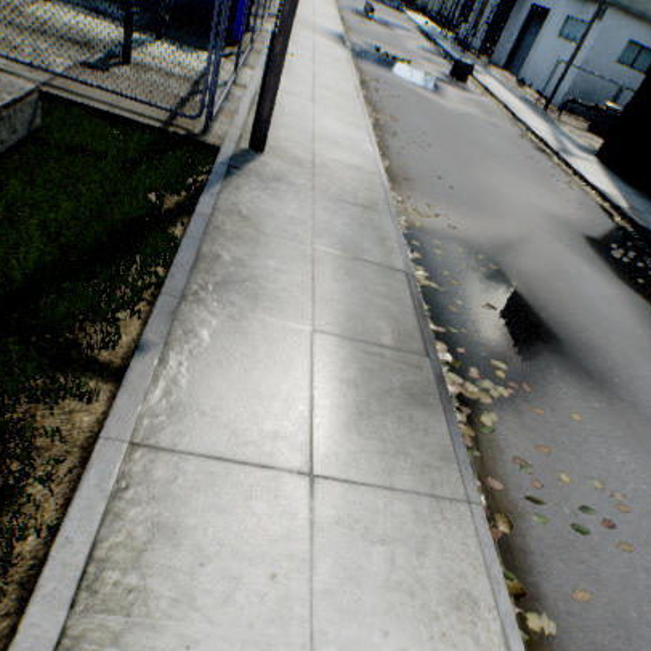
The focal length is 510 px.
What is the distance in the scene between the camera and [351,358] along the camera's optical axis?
515 cm

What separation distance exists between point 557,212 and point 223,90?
8328 mm

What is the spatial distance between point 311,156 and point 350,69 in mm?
9938

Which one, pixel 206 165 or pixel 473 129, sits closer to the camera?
pixel 206 165

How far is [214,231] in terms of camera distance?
6.34 metres

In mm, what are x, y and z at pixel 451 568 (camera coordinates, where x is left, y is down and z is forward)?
(-903, 1745, 3505)

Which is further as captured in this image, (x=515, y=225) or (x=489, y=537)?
(x=515, y=225)

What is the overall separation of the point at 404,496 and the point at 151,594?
197 centimetres

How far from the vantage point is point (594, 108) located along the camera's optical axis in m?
26.3

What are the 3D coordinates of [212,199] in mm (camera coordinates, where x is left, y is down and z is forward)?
(1484, -1629, 7006)

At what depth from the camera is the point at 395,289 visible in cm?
661

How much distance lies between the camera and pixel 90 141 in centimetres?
747

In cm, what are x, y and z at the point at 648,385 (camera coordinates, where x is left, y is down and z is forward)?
(-460, 87, 713)

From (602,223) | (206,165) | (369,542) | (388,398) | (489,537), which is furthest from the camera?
(602,223)

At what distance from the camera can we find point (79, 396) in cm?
392

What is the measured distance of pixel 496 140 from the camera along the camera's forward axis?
17.7 meters

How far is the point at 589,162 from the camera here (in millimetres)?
19061

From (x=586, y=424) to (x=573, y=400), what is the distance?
0.41 metres

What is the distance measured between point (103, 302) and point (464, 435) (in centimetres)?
373

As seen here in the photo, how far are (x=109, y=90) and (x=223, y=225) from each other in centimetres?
376

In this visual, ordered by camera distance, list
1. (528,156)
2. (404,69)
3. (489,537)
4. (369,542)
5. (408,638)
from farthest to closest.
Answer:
(404,69) → (528,156) → (489,537) → (369,542) → (408,638)

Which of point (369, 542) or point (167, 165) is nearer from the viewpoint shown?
point (369, 542)

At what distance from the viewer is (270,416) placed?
13.7 ft
